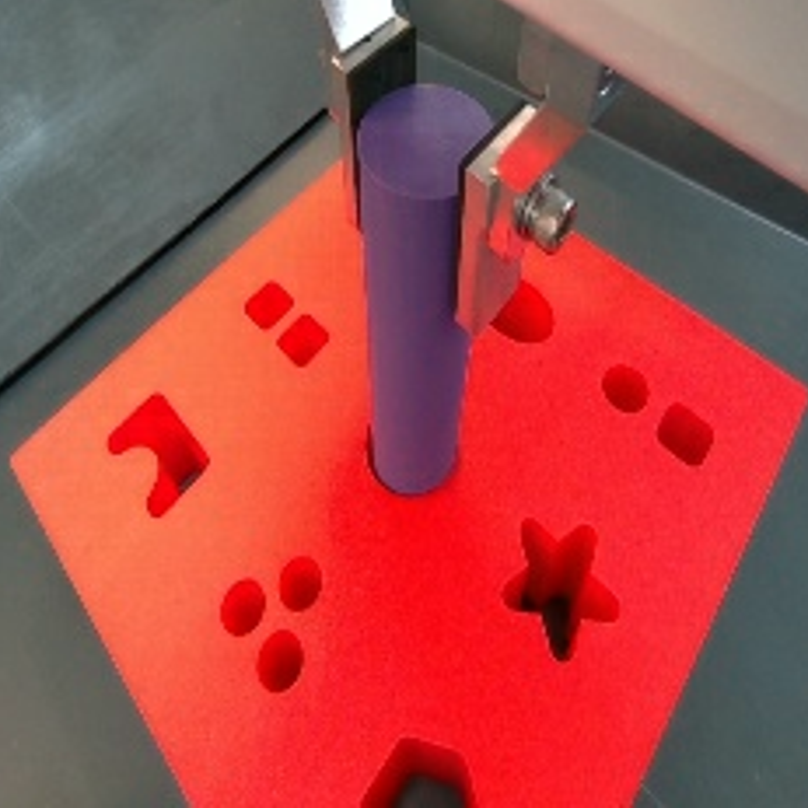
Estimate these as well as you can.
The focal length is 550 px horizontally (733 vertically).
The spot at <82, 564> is 5.1 centimetres above the tabletop.
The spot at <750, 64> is 19.4 centimetres above the tabletop.
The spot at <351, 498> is 5.0 centimetres above the tabletop.
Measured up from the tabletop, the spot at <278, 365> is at 5.1 centimetres.
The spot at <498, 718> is 4.9 centimetres above the tabletop.
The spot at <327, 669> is 5.0 centimetres above the tabletop.
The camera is 22.9 centimetres above the tabletop.
